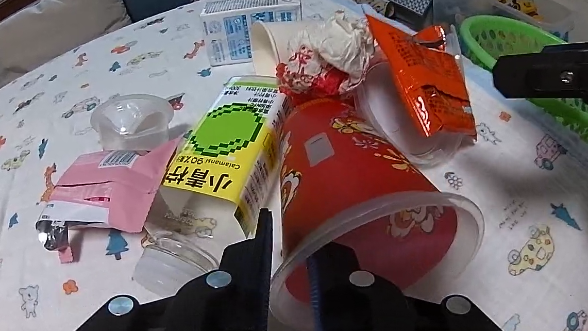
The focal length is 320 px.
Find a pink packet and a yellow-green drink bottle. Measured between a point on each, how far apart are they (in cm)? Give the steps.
Pink packet: pixel (105, 191), depth: about 16.1 cm
Yellow-green drink bottle: pixel (224, 170), depth: about 16.8 cm
Difference across the image: about 7.2 cm
Depth difference = 16.8 - 16.1 = 0.7 cm
Straight-line distance = sqrt(difference across the image^2 + depth difference^2) = sqrt(7.2^2 + 0.7^2) = 7.2 cm
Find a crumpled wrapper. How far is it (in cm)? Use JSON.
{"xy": [327, 57], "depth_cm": 16.8}
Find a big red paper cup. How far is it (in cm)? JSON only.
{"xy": [353, 181], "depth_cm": 11.4}
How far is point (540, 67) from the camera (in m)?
0.091
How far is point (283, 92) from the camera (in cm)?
21.5
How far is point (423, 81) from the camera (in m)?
0.164
